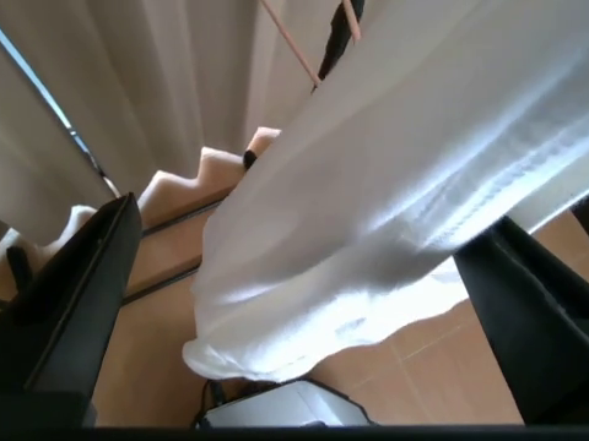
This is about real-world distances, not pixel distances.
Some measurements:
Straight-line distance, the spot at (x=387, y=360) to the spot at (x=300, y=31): 93.6cm.
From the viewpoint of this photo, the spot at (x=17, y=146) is 78.7cm away.
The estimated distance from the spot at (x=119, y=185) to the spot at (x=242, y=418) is 65.3cm.
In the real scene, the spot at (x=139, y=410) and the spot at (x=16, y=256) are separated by 56.8cm, point to point.
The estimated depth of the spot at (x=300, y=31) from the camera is 92.3cm.
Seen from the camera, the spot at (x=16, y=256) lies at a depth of 109.8cm.
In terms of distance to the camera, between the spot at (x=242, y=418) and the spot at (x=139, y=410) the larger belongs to the spot at (x=139, y=410).
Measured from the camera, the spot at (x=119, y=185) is 102.8cm away.
